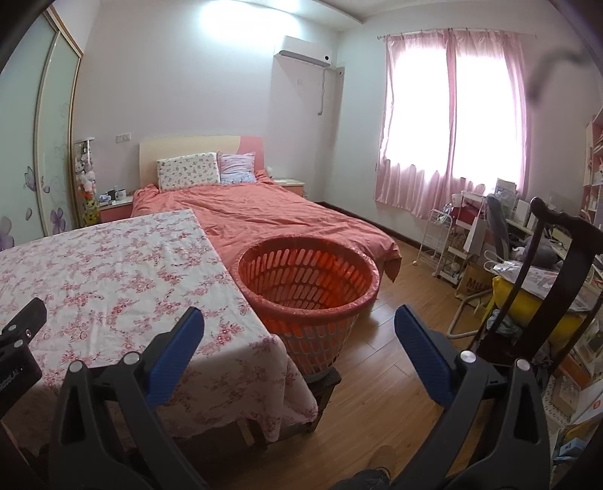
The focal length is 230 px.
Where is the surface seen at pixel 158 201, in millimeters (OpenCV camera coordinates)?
(-1197, -376, 1672)

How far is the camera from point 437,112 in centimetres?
178.8

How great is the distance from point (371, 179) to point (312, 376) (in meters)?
2.767

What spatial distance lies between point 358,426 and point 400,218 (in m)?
2.330

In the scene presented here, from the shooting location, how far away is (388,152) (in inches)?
96.93

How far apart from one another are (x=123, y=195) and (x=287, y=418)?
2.522 m

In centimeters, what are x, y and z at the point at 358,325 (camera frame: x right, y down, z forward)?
(34.7, 46.8, 129.4)

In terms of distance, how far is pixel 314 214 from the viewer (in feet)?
5.205

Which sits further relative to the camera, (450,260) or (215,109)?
(215,109)

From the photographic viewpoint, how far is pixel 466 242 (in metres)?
1.487

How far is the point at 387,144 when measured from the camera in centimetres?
243.4

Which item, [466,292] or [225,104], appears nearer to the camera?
[466,292]

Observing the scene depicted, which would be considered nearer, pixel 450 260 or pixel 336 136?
pixel 450 260

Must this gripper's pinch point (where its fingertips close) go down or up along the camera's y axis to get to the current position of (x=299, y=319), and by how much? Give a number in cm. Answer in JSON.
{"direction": "down", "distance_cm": 6.4}

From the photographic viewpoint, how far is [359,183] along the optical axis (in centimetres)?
298.6

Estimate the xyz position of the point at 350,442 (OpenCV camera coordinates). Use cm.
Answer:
(19.5, 75.6, 63.9)

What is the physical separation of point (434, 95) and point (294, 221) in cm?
206.2

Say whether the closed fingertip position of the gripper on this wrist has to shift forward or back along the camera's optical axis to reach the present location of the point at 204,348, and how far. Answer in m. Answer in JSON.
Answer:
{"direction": "forward", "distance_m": 0.092}

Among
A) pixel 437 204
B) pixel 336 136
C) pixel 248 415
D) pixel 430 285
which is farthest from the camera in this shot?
pixel 336 136

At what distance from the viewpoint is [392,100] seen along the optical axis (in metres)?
2.211

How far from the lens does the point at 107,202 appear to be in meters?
1.686

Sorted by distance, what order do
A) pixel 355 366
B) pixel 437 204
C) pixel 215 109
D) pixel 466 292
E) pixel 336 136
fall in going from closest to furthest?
pixel 355 366 < pixel 466 292 < pixel 437 204 < pixel 215 109 < pixel 336 136

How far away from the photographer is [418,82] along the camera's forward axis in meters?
1.851

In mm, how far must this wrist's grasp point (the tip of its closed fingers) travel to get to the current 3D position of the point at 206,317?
191

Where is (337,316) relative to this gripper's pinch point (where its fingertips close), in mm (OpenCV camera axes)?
(51, 63, 187)

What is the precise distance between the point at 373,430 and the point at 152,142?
114.69 inches

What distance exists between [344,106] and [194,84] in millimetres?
2072
